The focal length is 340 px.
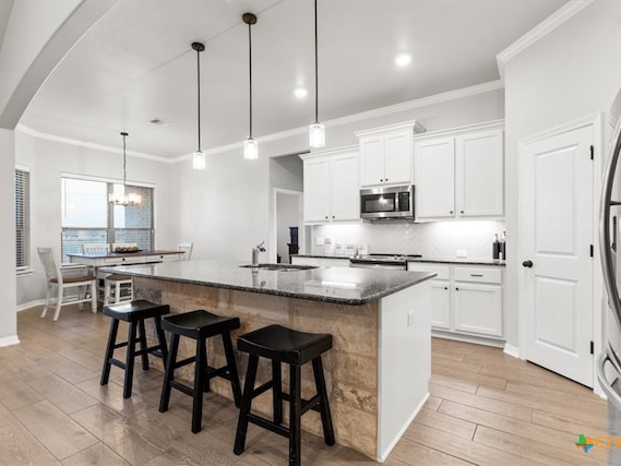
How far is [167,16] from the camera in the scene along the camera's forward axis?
282cm

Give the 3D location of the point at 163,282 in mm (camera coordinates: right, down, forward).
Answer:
(-1312, 438, 3098)

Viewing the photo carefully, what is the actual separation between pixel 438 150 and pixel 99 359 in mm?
4300

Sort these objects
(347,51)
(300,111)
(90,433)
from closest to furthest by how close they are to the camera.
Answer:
(90,433)
(347,51)
(300,111)

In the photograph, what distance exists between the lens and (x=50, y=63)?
8.91 feet

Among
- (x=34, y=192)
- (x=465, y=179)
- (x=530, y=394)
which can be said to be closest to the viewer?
(x=530, y=394)

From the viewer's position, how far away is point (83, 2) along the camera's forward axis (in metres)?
2.01

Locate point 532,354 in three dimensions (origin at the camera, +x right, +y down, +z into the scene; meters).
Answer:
(2.05, 1.12, 3.12)

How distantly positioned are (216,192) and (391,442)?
6.03 m

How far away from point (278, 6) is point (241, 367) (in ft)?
9.04

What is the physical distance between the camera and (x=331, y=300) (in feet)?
5.43

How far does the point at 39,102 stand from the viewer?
4641 mm

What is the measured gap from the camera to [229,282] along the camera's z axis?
2189 mm

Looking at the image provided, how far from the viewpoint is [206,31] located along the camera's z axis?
3003 mm

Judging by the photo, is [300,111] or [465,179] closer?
[465,179]

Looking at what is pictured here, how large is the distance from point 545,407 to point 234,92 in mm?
4394

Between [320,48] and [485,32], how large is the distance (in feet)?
4.83

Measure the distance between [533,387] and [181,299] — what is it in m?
2.92

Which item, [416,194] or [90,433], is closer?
[90,433]

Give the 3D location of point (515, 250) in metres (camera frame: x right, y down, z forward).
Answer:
(2.02, 0.17, 3.33)

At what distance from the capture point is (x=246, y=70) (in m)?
3.74

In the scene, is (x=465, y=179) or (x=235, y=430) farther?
(x=465, y=179)

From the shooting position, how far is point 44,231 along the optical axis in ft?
19.9
